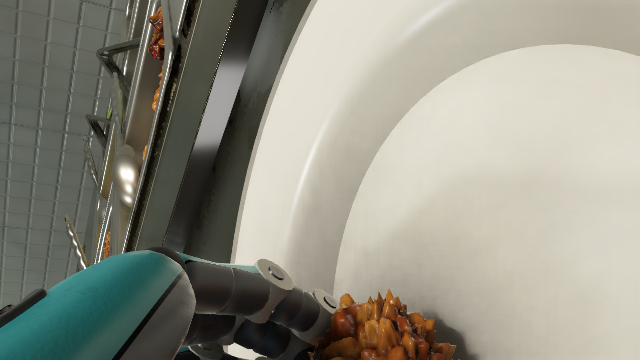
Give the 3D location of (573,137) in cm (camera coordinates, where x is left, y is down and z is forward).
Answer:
(-4.2, -0.7, 8.2)

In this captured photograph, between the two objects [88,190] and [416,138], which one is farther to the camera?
[88,190]

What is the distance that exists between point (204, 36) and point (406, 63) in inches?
9.26

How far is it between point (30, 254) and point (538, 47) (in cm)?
289.0

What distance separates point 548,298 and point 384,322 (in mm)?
28

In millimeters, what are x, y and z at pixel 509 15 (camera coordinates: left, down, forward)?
(-34, -30, 90)

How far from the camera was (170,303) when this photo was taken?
7.3cm

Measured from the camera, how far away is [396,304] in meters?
0.099

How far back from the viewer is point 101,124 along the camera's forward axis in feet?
7.111

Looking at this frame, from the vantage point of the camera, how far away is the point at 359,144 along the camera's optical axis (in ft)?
0.440

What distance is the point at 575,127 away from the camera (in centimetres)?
8.2

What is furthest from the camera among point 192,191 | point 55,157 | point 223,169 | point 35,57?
point 55,157

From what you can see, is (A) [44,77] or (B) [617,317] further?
(A) [44,77]

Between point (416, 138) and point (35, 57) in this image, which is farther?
point (35, 57)

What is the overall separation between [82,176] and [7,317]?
2494 millimetres

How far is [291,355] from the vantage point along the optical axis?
0.123 meters

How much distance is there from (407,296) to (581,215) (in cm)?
4.7

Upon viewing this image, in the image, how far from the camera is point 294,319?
113 mm

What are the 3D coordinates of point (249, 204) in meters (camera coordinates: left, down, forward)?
(0.024, 0.008, 0.166)

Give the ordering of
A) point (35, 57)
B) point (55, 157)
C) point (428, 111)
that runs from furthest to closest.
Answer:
point (55, 157) → point (35, 57) → point (428, 111)

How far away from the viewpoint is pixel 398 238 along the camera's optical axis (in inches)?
4.75

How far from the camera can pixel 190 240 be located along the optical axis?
1.105 feet
